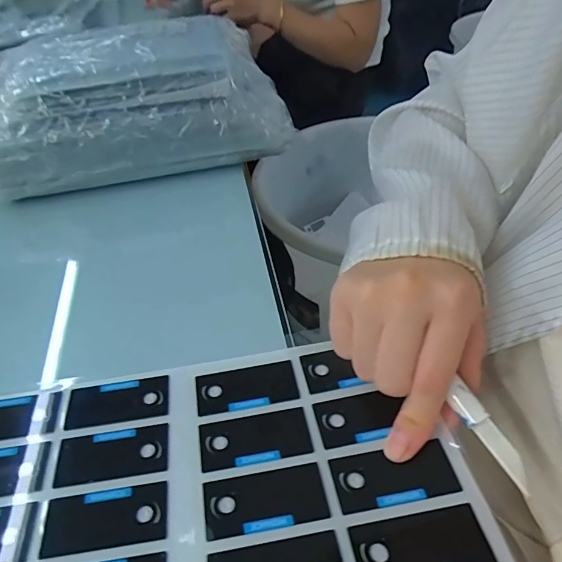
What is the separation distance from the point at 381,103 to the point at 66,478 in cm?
199.7

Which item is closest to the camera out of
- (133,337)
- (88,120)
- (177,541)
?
(177,541)

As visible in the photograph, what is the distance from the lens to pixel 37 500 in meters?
0.206

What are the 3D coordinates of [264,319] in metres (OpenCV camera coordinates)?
(-0.022, 0.050, 0.559)

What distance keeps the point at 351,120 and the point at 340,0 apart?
24.5 cm

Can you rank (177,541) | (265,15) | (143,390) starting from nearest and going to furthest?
1. (177,541)
2. (143,390)
3. (265,15)

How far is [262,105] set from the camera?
0.416 m

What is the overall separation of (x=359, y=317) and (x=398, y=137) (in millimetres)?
199

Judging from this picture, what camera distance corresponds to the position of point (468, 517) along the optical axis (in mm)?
198

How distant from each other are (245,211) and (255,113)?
0.105m

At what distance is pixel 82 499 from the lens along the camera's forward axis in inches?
8.15

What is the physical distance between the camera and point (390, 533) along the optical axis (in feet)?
0.637

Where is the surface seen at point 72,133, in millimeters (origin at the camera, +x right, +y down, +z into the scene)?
(-184, -130, 381)

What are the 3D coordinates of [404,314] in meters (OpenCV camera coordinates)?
(0.059, 0.016, 0.213)

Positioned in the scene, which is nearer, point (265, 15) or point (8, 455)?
point (8, 455)

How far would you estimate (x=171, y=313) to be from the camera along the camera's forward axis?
528mm

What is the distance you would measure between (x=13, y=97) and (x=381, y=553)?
42.6 centimetres

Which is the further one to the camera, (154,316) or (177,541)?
(154,316)

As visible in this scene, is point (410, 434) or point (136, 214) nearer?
point (410, 434)

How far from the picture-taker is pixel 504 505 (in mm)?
258

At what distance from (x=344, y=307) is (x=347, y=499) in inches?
3.77

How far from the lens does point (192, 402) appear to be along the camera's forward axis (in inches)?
9.70

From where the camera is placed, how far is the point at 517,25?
0.892 ft
